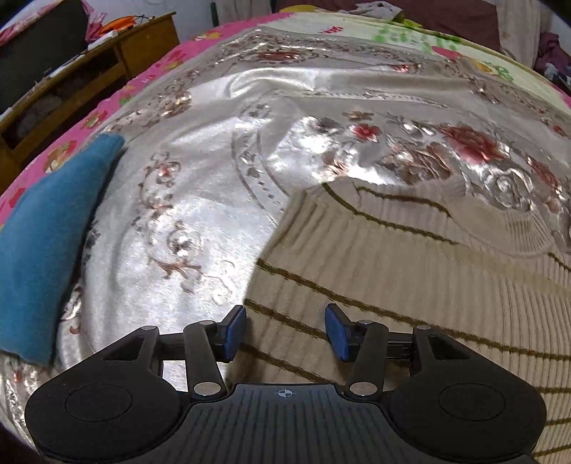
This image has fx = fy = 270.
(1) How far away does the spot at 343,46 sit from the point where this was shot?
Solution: 52 cm
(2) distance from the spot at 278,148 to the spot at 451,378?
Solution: 28 cm
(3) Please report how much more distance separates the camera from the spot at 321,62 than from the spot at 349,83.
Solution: 9 cm
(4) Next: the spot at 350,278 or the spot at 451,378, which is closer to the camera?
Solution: The spot at 451,378
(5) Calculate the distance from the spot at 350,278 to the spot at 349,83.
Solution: 34 cm
